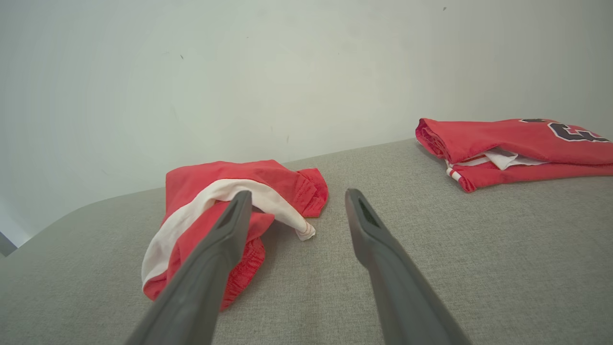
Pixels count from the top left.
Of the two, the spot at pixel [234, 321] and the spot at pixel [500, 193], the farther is the spot at pixel [500, 193].
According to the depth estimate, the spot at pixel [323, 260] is 22.2 cm from the camera.
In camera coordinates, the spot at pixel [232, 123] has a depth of 60.0 cm.
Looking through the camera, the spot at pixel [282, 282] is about 21.1 cm away.
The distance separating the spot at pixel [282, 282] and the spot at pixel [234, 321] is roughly 5.0 cm.
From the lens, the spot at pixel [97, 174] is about 71.4 cm away.
